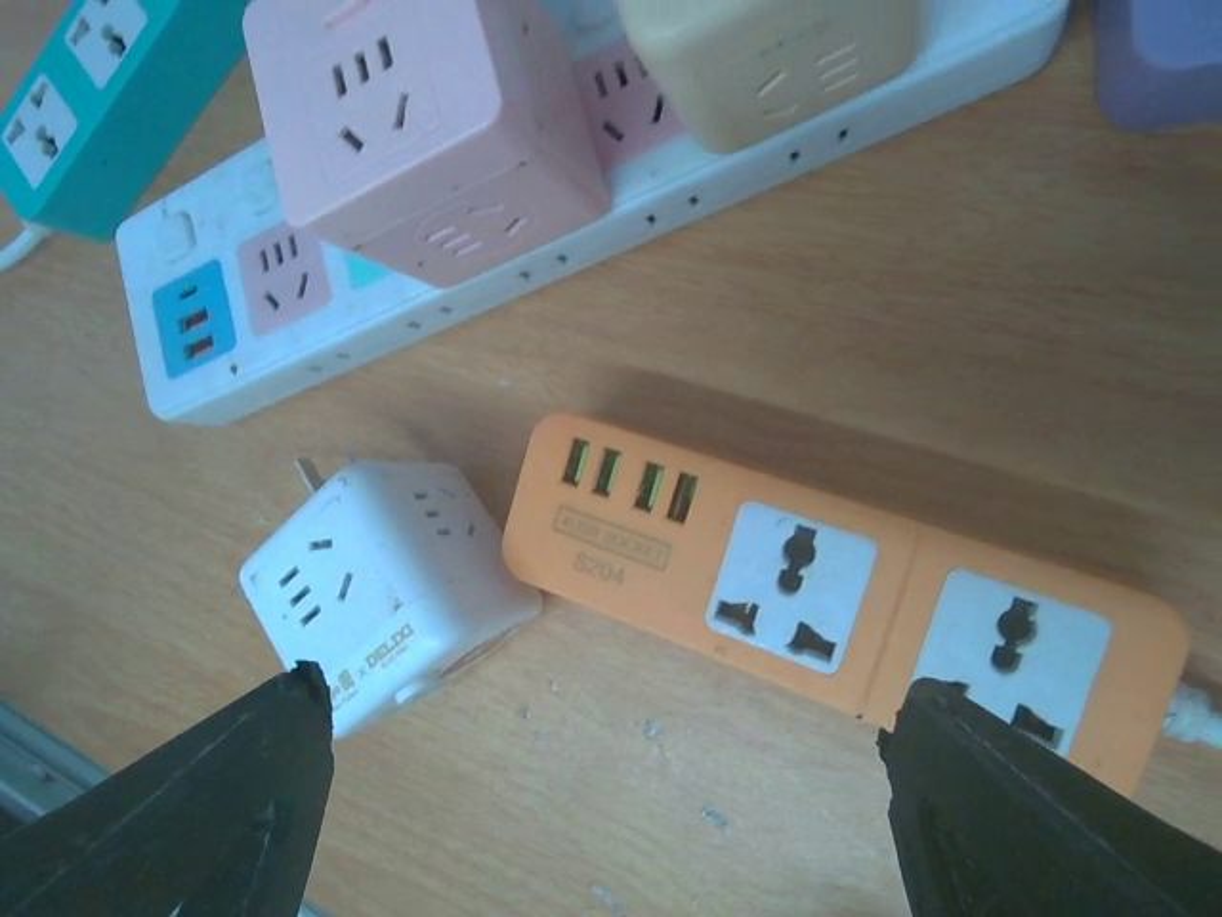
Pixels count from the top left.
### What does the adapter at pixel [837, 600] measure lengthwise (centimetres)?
15.6

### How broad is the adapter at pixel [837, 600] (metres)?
0.047

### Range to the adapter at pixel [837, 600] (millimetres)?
177

